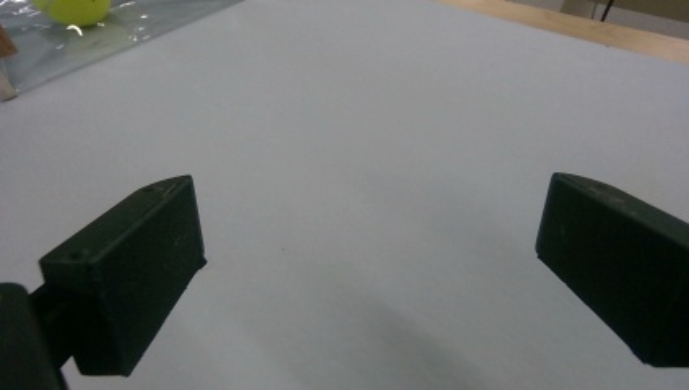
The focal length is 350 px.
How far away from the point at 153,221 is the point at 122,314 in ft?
0.059

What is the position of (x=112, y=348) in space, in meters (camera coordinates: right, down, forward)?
(-0.040, 0.026, 0.060)

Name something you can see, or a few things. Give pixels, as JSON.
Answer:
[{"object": "ball", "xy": [72, 8]}]

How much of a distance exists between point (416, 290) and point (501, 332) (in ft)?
0.121

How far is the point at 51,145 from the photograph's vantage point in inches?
9.13

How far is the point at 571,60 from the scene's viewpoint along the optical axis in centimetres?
27.7

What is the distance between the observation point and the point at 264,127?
23.7 centimetres

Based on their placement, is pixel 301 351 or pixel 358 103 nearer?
pixel 301 351

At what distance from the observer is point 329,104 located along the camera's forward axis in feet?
0.824

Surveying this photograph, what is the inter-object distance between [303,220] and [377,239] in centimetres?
4.0

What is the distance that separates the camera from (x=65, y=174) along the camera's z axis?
0.213 metres

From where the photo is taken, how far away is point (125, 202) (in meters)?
0.075

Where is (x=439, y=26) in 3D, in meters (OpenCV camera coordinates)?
(0.088, -0.155, 0.325)

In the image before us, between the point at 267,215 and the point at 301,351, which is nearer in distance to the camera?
the point at 301,351

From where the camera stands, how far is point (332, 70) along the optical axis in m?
0.282

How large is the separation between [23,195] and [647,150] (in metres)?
0.365

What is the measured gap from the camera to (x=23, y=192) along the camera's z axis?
204 millimetres

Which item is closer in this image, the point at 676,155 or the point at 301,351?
the point at 301,351
